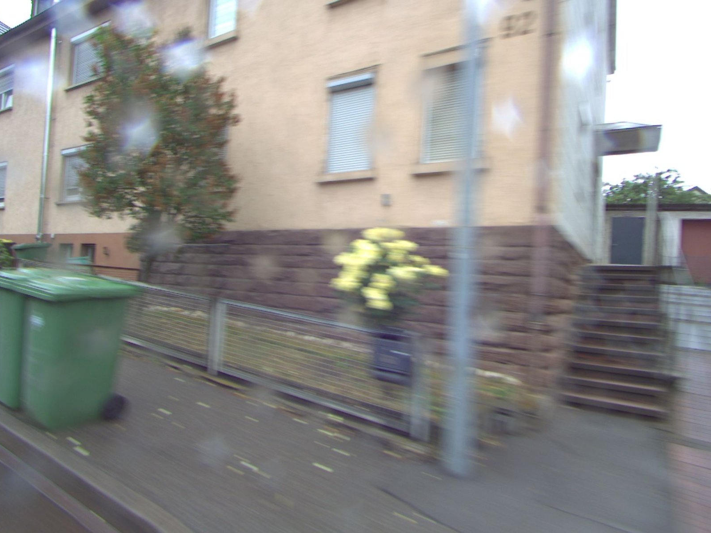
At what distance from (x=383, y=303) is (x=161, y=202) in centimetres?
340

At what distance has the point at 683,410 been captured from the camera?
15.7 ft

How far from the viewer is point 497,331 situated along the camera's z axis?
17.7ft

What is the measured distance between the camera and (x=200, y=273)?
8.35 meters

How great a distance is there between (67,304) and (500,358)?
14.7 ft

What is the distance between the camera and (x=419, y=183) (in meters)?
6.10

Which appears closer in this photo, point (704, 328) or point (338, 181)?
point (338, 181)

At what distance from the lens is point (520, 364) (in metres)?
5.20

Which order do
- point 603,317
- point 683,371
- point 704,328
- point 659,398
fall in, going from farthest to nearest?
point 704,328
point 603,317
point 683,371
point 659,398

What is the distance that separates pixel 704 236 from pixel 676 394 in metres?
13.6

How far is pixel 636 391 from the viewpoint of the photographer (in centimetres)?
487

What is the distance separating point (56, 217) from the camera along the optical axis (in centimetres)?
1147

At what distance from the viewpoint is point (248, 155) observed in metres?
7.93

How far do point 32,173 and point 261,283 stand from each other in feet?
30.2

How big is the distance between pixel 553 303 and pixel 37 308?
16.2 feet

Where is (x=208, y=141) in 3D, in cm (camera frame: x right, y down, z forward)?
(-189, -156, 576)

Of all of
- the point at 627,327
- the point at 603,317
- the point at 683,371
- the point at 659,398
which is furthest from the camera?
the point at 603,317

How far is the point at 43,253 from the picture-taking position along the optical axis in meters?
11.0

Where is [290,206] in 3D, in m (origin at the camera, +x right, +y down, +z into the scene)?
(-1.07, -0.96, 7.32)

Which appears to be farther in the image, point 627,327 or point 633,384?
point 627,327

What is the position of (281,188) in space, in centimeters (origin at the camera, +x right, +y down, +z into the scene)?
(-124, -125, 745)

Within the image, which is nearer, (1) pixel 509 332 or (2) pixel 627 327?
(1) pixel 509 332

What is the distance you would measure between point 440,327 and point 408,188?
6.29 feet
